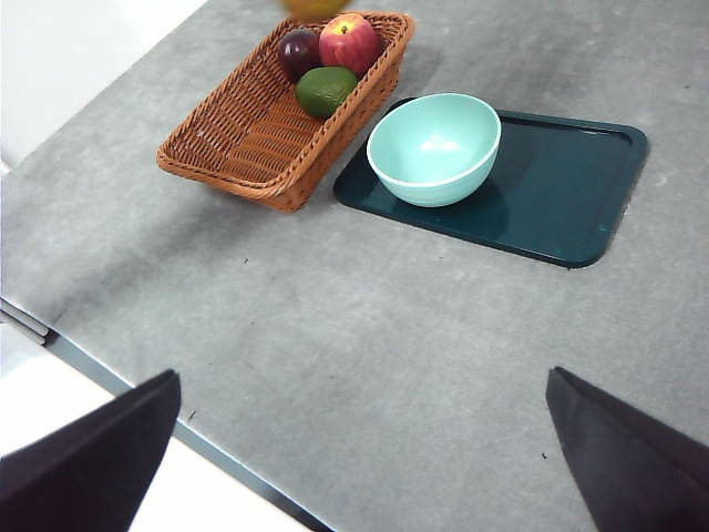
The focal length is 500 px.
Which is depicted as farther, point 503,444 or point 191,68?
point 191,68

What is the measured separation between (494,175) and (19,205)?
623 millimetres

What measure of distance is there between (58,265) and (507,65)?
0.562 meters

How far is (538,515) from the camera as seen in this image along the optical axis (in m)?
0.306

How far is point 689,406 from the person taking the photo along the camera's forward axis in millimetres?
319

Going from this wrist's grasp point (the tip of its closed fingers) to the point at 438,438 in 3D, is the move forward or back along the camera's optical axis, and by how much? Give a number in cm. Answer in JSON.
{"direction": "forward", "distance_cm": 22.6}

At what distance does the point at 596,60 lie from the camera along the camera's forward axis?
1.746ft

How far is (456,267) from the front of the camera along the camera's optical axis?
1.406 ft

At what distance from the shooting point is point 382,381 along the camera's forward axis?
15.15 inches

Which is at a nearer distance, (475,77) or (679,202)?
(679,202)

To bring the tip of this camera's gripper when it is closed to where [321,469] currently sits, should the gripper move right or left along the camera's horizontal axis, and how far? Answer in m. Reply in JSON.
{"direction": "left", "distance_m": 0.031}

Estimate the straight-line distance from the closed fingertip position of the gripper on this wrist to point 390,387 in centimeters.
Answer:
26.6

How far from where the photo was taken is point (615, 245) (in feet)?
1.311

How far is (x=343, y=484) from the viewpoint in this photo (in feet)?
1.142

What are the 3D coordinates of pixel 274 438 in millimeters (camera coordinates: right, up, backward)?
(-68, -132, -381)

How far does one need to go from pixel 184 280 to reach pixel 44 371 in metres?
0.158

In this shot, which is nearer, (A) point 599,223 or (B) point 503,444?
(B) point 503,444

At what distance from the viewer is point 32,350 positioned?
20.14 inches

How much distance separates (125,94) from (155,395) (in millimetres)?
799

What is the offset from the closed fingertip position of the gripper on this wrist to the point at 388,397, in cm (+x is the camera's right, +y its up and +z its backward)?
(1.8, -7.0, -25.3)

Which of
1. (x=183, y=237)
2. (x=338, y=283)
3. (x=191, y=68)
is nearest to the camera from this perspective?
(x=338, y=283)

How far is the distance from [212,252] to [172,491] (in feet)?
0.761

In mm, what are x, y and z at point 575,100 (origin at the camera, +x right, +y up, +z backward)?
(214, 166, -506)

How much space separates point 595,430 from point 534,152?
0.420 metres

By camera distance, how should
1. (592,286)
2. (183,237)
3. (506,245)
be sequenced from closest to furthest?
(592,286) < (506,245) < (183,237)

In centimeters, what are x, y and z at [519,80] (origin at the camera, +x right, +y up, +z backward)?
(17.0, 20.2, -54.9)

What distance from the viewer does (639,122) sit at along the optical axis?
46.6 cm
